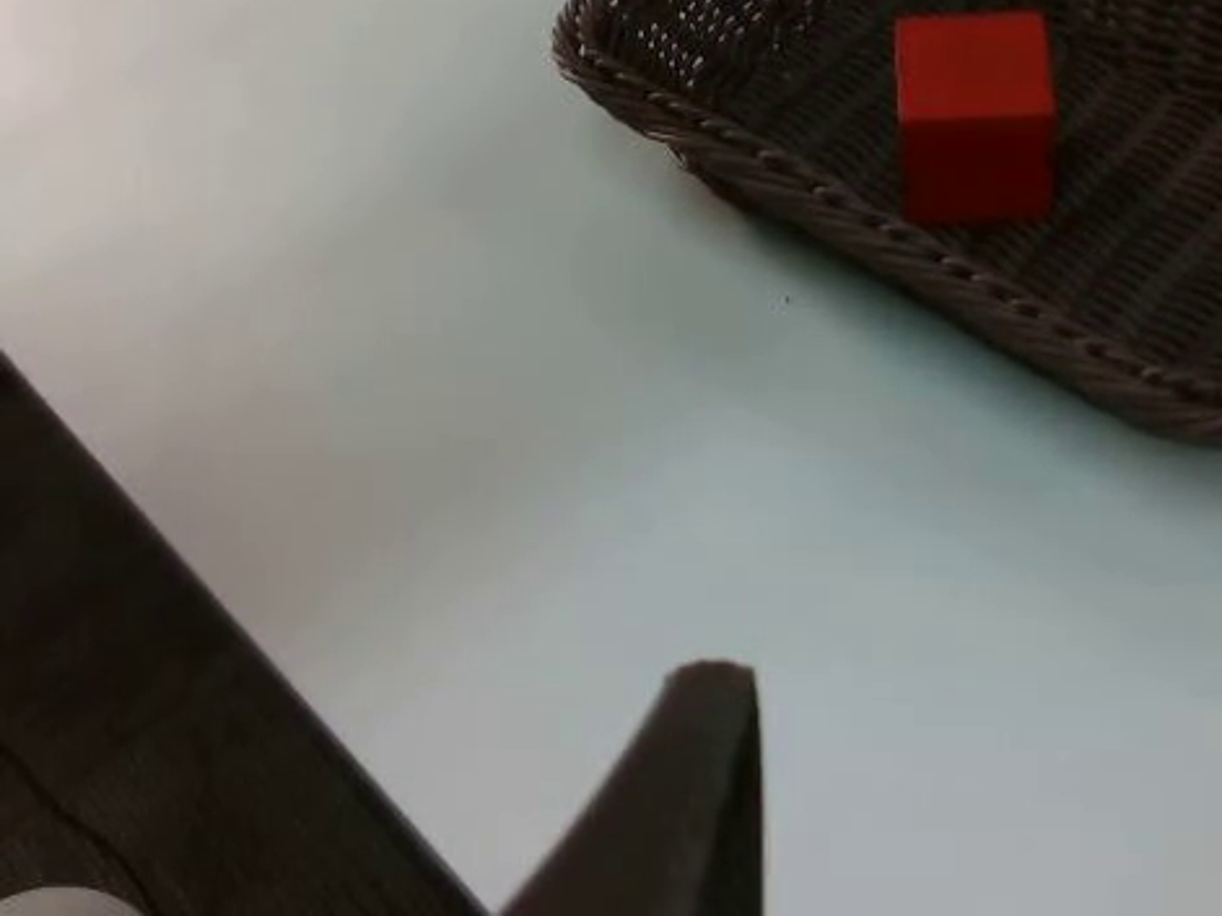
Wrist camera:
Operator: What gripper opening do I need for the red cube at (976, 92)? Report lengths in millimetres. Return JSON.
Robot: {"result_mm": 48}
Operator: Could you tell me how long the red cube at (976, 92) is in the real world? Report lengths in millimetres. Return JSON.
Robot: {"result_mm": 67}
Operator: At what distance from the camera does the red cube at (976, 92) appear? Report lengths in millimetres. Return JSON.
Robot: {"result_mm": 500}
